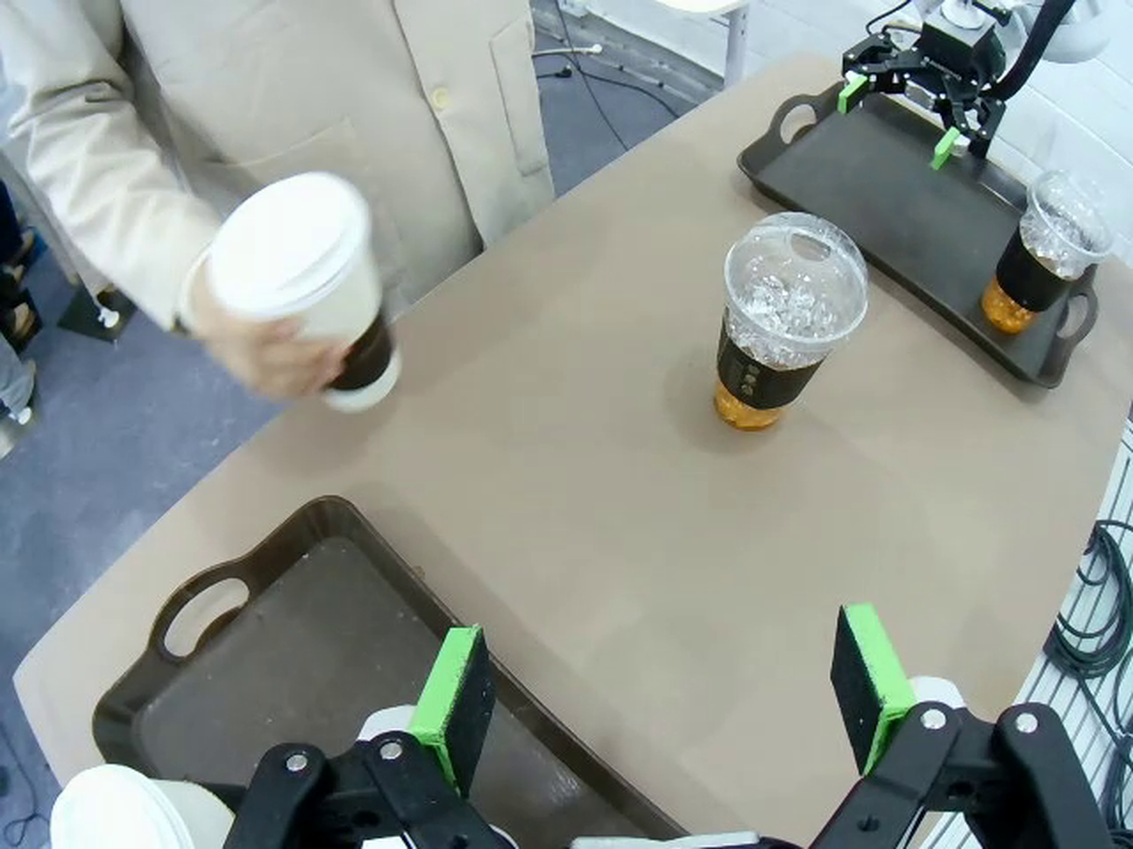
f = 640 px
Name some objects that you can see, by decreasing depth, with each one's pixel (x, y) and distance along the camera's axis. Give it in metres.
- brown serving tray: [942, 236], 0.573 m
- brown serving tray: [333, 630], 0.421 m
- clear plastic cup: [1064, 230], 0.418 m
- clear plastic cup: [797, 283], 0.352 m

